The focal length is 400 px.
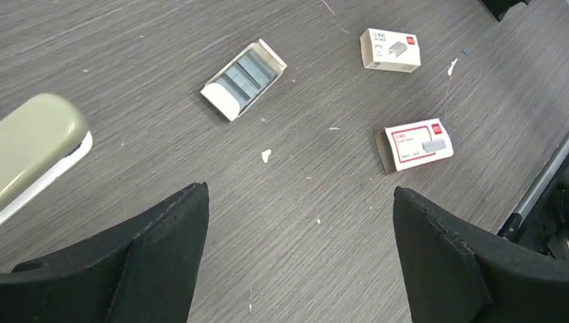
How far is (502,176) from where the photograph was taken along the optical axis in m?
0.394

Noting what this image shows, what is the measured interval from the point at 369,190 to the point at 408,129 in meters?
0.063

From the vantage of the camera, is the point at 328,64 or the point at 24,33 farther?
the point at 328,64

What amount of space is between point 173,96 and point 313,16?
146 millimetres

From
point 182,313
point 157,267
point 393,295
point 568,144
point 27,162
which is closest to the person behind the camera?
point 157,267

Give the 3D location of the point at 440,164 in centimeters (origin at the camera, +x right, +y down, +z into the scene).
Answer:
(14.5, 0.3, 36.4)

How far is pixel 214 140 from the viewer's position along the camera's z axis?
0.931ft

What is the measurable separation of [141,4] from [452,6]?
0.323 metres

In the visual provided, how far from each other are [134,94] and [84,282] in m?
0.219

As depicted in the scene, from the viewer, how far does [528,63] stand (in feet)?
1.499

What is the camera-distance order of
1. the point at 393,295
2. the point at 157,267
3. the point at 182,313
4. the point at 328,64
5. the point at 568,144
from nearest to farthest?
the point at 157,267
the point at 182,313
the point at 393,295
the point at 328,64
the point at 568,144

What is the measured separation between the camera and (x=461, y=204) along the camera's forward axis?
364 mm

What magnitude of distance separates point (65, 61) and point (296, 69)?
0.538ft

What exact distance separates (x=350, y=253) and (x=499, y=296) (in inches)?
9.60

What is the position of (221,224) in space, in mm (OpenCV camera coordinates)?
(-42, 42, 273)

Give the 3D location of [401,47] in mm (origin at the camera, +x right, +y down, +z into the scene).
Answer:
(106, -103, 353)

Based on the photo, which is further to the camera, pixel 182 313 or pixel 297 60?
pixel 297 60

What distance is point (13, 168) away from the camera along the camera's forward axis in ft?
0.622

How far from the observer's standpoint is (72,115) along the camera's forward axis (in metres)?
0.200

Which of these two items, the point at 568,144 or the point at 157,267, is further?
the point at 568,144

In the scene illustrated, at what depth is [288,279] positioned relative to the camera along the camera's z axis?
0.283 m

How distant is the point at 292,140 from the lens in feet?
1.011

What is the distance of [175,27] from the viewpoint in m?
0.290
